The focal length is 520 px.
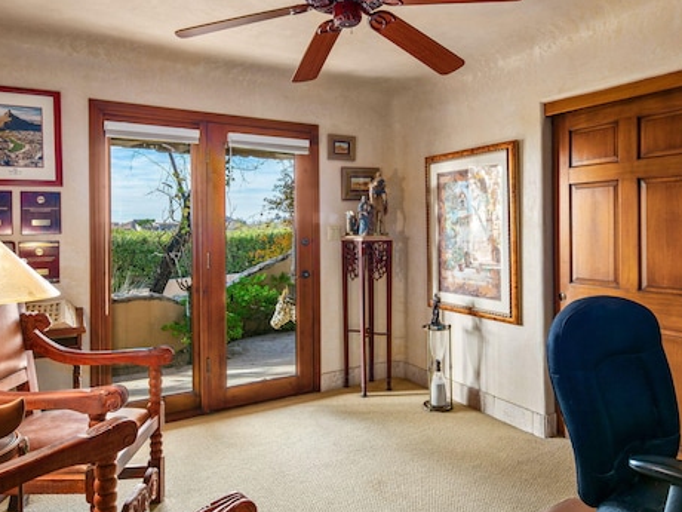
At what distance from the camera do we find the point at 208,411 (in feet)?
12.2

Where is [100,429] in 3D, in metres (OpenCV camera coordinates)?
(-0.64, 0.46, 1.41)

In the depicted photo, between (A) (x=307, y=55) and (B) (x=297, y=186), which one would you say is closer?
(A) (x=307, y=55)

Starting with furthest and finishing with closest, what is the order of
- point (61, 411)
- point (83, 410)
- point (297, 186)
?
1. point (297, 186)
2. point (61, 411)
3. point (83, 410)

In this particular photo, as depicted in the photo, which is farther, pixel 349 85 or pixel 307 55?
pixel 349 85

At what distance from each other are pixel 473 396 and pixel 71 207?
298 centimetres

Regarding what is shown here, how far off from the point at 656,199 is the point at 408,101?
214 cm

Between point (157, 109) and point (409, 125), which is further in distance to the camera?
point (409, 125)

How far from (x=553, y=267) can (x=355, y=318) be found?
1657mm

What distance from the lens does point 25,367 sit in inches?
102

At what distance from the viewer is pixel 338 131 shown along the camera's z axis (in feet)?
13.6

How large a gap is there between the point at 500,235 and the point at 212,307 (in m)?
2.07

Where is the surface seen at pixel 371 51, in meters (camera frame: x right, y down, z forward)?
(0.20, -1.33, 3.32)

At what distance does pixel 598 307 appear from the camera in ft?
5.41

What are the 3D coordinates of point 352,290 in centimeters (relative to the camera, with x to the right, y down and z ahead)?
(9, 28, 425)

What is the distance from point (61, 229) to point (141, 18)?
4.45 ft

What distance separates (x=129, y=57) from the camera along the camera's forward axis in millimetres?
3341

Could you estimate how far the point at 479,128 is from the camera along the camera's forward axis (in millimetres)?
3620

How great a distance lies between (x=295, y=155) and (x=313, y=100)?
1.47ft

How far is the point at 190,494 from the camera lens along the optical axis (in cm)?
258

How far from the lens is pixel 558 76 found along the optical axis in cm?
306

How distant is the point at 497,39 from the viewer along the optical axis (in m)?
3.07

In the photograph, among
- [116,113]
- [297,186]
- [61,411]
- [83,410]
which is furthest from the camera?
[297,186]
